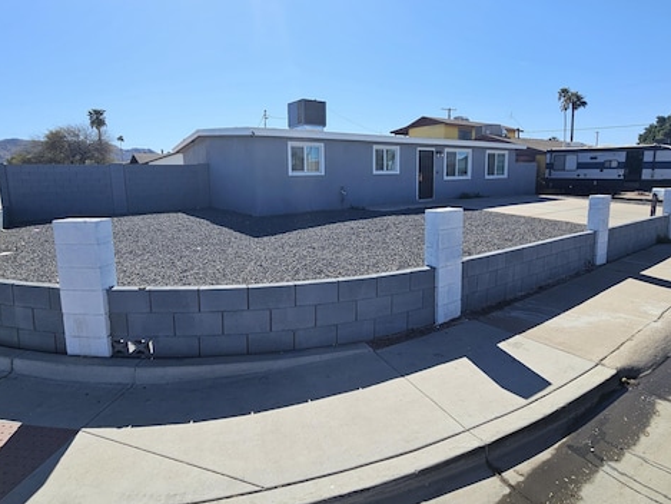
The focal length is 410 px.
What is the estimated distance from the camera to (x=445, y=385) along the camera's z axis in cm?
359

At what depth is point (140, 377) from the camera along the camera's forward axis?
11.8 feet

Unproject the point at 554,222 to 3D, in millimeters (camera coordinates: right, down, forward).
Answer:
(5755, -807, 10856)

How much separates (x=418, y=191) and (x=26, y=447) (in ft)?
46.8

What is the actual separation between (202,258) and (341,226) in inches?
154

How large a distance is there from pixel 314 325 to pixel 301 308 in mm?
233

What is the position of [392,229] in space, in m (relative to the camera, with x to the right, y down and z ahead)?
(1.28, -0.53, 9.21)

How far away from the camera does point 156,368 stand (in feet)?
11.9

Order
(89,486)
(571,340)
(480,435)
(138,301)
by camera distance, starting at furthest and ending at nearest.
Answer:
(571,340) → (138,301) → (480,435) → (89,486)

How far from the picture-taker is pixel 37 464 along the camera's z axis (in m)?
2.65

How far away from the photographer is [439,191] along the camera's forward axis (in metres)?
16.4

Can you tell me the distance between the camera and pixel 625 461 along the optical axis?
285cm

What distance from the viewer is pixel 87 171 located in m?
12.2

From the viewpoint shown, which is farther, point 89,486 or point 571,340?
point 571,340

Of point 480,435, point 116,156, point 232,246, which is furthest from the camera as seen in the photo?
point 116,156

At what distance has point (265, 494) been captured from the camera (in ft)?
8.04

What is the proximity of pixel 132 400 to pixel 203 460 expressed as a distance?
103 centimetres

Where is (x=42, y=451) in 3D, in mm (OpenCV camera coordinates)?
(-1920, 1293, 2769)

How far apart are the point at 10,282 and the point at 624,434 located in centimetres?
534

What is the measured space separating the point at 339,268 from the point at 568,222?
8.06m

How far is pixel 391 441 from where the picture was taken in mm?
2891

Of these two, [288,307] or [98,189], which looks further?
[98,189]

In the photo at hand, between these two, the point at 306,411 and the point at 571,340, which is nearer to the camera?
the point at 306,411
